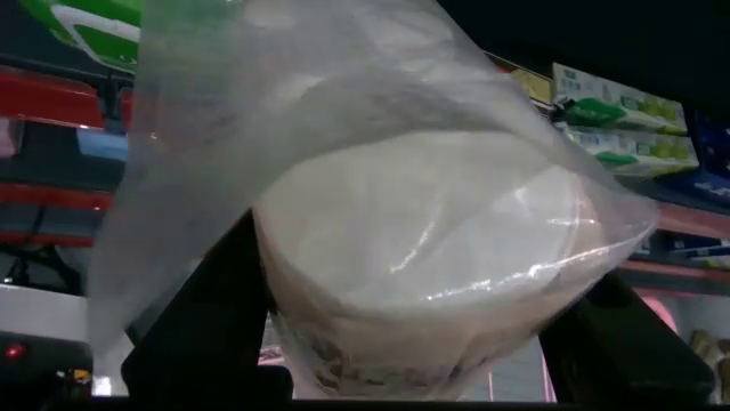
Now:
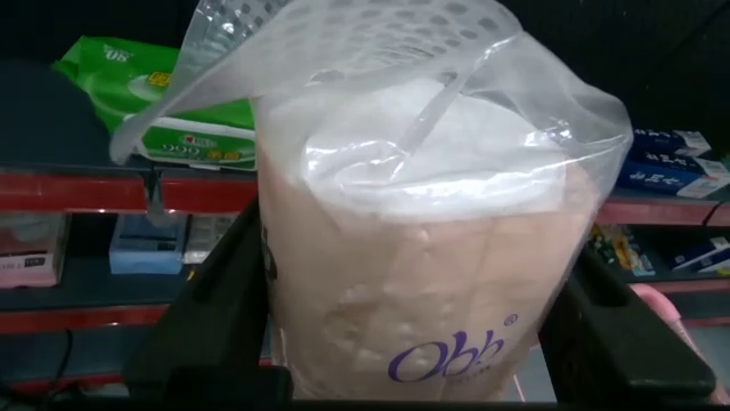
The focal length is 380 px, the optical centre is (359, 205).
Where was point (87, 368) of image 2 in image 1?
[63, 229]
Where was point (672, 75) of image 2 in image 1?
out of view
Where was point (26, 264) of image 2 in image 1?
out of view
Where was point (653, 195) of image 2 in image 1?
[705, 207]
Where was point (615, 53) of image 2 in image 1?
out of view
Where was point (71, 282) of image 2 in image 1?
[34, 154]
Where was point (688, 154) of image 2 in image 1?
out of view
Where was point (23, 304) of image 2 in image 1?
out of view
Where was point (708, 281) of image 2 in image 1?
[696, 269]
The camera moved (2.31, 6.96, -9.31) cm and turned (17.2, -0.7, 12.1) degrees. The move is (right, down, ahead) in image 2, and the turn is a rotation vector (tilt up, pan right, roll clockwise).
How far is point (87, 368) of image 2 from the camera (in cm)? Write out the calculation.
Same point in image 1: (63, 229)
Lens distortion: small
Without the rotation = (63, 229) rotated by (-17.2, 0.7, -12.1) degrees = (68, 417)
Parallax in y = 417 - 368 = 49 px
Pixels from centre = 417 - 205 = 212 px
Depth = (focal length × move down - pixels from centre × move ahead) / parallax = (380 × 6.96 - 212 × (-9.31)) / 49 = (2644.8 - (-1973.72)) / 49 = 4618.52 / 49 = 94.3 cm
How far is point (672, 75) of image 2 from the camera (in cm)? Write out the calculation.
Same point in image 1: out of view, so can't triangulate
Depth ≈ 82.8 cm
